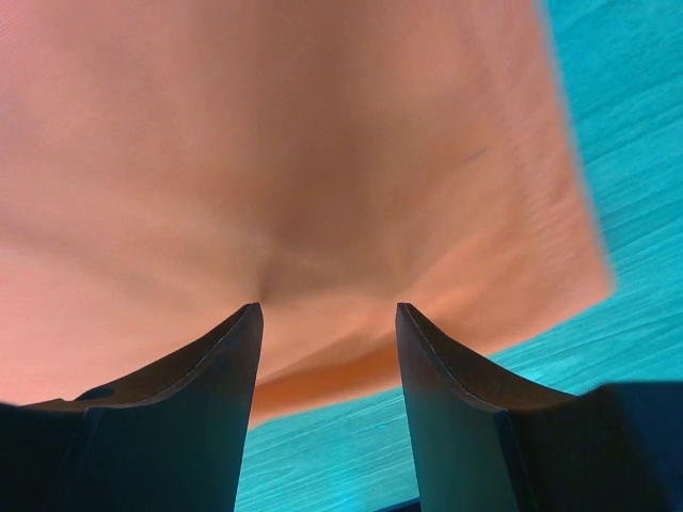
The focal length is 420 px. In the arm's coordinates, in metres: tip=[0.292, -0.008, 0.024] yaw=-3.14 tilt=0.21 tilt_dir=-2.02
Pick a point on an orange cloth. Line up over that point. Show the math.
Orange cloth: pixel (328, 162)
Going straight down, the gripper lands at: (324, 286)
Error right in the image ~ 0.003 m
Error up in the image ~ 0.052 m
Image right, in the arm's axes = (cos(yaw), sin(yaw)) = (cos(-3.14), sin(-3.14)) = (-1.000, -0.002)
Image up, in the arm's axes = (-sin(yaw), cos(yaw)) = (0.002, -1.000)
Move = error right * image right + error up * image up = 0.003 * (-1.000, -0.002) + 0.052 * (0.002, -1.000) = (-0.003, -0.052) m
New position = tip + move = (0.292, -0.008) + (-0.003, -0.052) = (0.289, -0.060) m
Distance to move = sqrt((-0.003)**2 + (-0.052)**2) = 0.052 m
Lined up before moving (within 0.02 m)? 0.052 >= 0.02, so no
